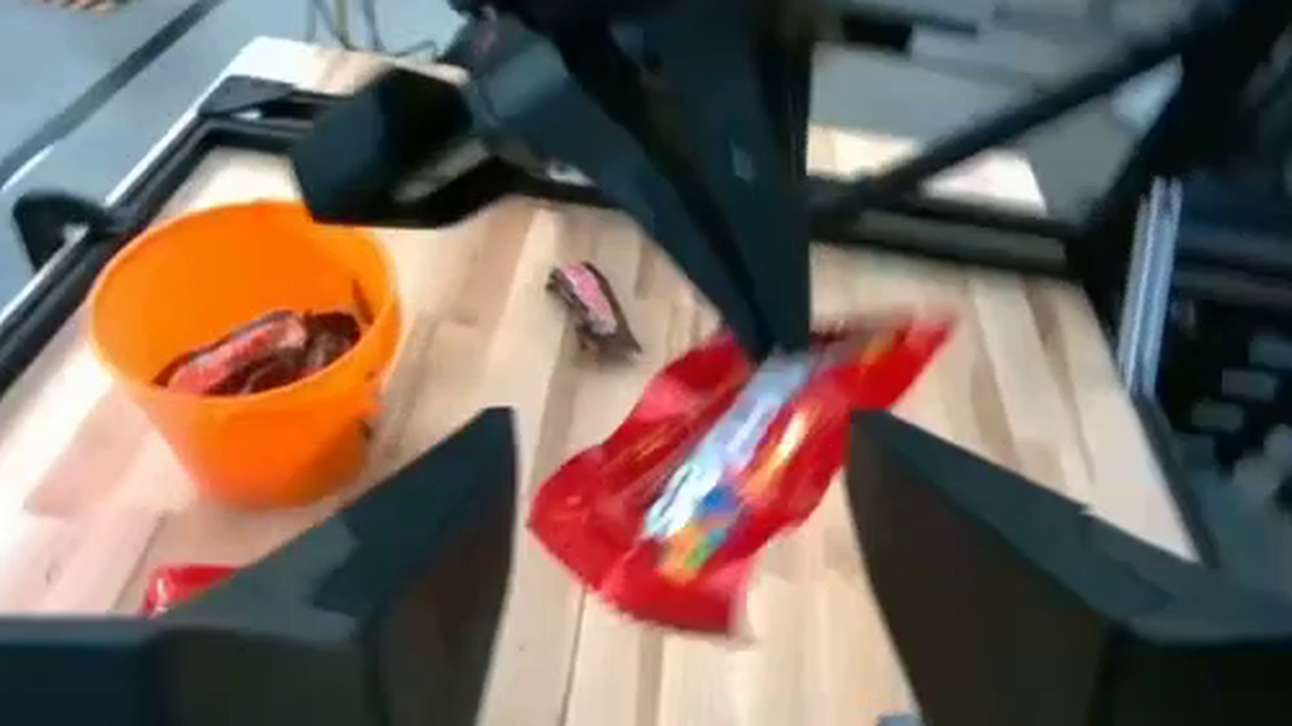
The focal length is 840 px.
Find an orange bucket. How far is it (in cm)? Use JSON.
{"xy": [236, 262], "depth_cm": 48.2}
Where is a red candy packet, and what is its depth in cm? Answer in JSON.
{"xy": [667, 505], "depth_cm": 16.9}
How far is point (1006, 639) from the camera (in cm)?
7.1
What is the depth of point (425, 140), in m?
0.209
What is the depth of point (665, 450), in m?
0.180
